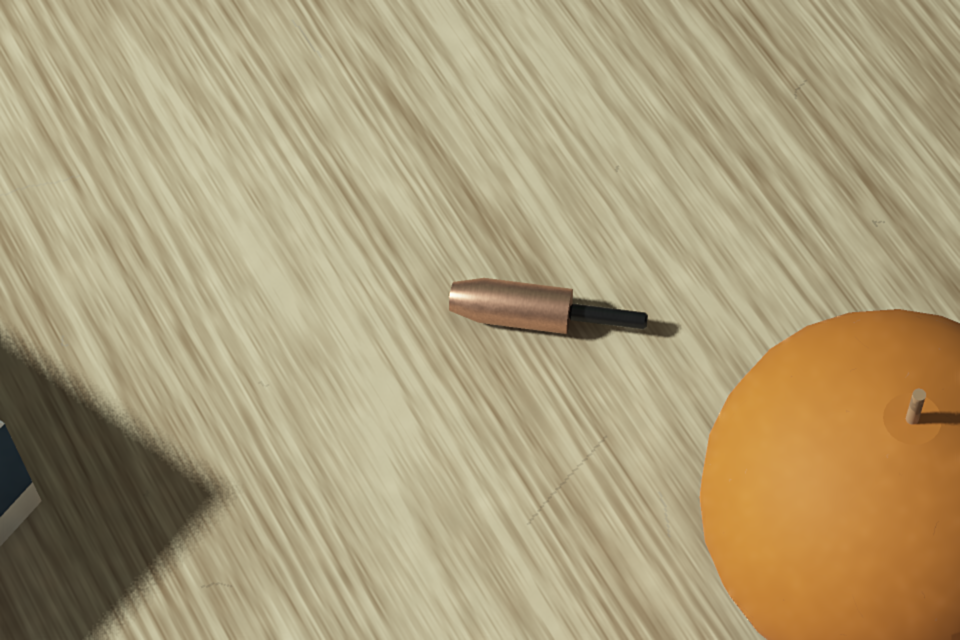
Q: What's the camera depth reading for the spot at (944, 342)? Round it.
A: 0.46 m
Q: does the spot at (909, 302) sit closer to the lens than the spot at (895, 327) does
Answer yes or no.
A: No
Q: From the camera's viewpoint, is the spot at (68, 226) closer in than the spot at (878, 593)? Answer yes or no.
A: No
Q: distance from camera to the plug near (532, 306)? Round it.
A: 0.53 m
Q: So how far away from us is the spot at (538, 426) in this picture? Round it.
A: 0.52 m
Q: Tell me if the spot at (826, 308) is beyond 0.3 m from the camera. Answer yes or no.
A: Yes
